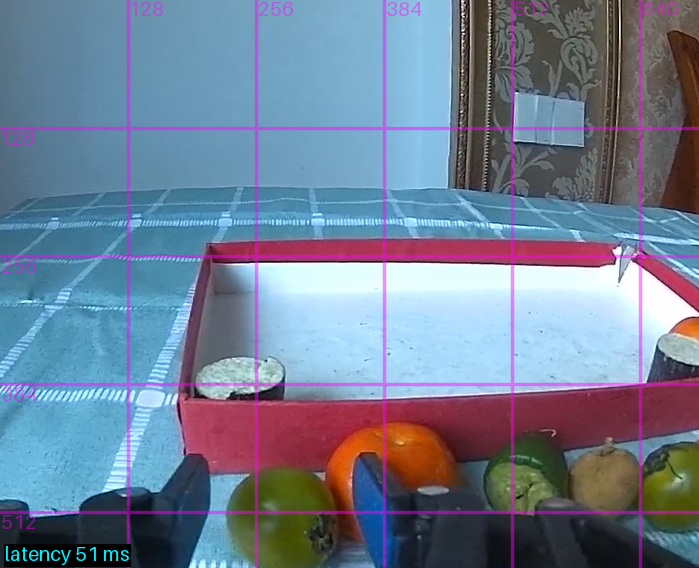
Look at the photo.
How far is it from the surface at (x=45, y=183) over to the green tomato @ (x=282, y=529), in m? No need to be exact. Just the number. 0.82
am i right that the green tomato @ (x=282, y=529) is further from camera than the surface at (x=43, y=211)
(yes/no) No.
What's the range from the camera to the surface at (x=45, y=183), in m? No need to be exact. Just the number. 0.80
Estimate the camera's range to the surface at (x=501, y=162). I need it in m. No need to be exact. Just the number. 0.97
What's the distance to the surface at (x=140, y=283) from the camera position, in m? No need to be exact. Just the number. 0.38
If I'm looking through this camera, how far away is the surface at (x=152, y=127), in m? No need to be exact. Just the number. 0.83
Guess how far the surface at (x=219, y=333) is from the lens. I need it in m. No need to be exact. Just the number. 0.31
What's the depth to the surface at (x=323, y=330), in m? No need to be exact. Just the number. 0.32
